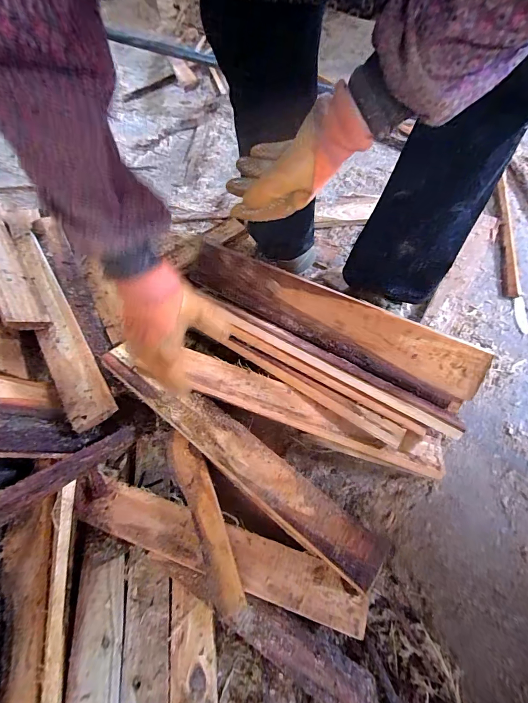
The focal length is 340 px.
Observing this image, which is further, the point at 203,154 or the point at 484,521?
the point at 203,154

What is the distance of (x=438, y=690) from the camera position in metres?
0.42

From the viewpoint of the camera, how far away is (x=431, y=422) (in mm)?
509

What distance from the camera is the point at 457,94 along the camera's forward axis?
0.888ft

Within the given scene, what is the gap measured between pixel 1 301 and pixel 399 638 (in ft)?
2.53

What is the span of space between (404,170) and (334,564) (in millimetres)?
515

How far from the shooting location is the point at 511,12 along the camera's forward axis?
237mm

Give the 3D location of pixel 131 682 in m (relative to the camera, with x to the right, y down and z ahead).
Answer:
(-0.161, 0.402, 0.417)

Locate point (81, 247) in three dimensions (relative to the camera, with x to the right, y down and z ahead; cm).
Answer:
(-17.5, -10.0, 33.0)

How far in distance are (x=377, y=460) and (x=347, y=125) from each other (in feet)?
1.48

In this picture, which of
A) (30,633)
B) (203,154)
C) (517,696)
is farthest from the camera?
(203,154)

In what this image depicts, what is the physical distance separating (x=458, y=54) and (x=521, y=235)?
2.449 feet

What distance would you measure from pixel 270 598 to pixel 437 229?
1.721 ft

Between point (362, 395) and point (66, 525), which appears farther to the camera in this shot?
point (362, 395)

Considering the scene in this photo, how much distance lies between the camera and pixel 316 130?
31.8cm

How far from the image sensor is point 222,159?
0.99 metres

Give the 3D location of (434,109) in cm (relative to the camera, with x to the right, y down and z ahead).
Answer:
(13.5, -19.3, 27.4)

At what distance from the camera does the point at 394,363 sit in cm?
45.2

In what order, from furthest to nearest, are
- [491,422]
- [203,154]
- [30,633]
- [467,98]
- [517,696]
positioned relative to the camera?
[203,154] > [491,422] > [517,696] > [30,633] > [467,98]

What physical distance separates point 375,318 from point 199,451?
1.016 feet

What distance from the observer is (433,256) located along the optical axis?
528 mm

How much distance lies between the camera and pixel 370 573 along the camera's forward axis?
1.381 feet
